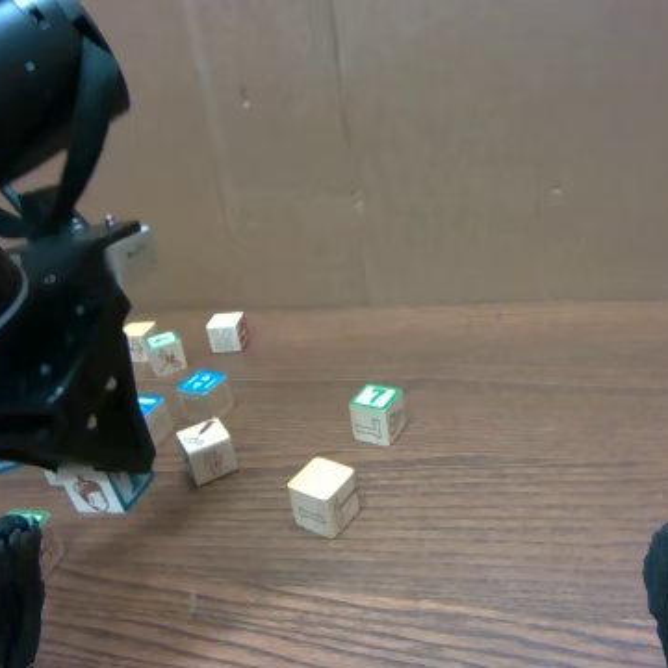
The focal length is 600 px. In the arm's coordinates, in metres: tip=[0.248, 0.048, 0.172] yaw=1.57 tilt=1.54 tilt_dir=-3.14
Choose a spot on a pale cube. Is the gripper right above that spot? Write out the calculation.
Pale cube: at (321, 488)
Going straight down, the gripper lands: below the image
Gap right in the image ≈ -0.041 m
Gap up in the image ≈ 0.200 m
Image right, in the arm's axes = (cos(yaw), sin(yaw)) = (cos(1.57), sin(1.57)) = (0.001, 1.000)
Image up, in the arm's axes = (-sin(yaw), cos(yaw)) = (-1.000, 0.001)
Move = gap right * image right + gap up * image up = -0.041 * (0.001, 1.000) + 0.200 * (-1.000, 0.001) = (-0.200, -0.041) m
New position = tip + move = (0.248, 0.048) + (-0.200, -0.041) = (0.048, 0.007) m
Distance to move = sqrt((-0.200)^2 + (-0.041)^2) = 0.204 m
Lined up (within 0.02 m)? 0.204 >= 0.02, so no
